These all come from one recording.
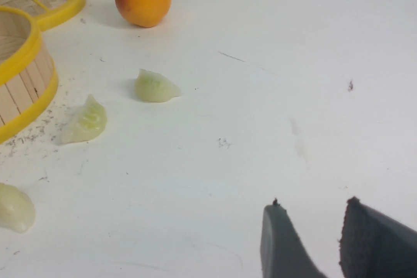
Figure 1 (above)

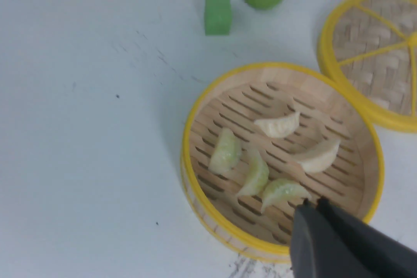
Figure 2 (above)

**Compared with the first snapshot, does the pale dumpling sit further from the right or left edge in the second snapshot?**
left

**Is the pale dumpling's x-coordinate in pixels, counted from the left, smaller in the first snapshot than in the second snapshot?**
yes

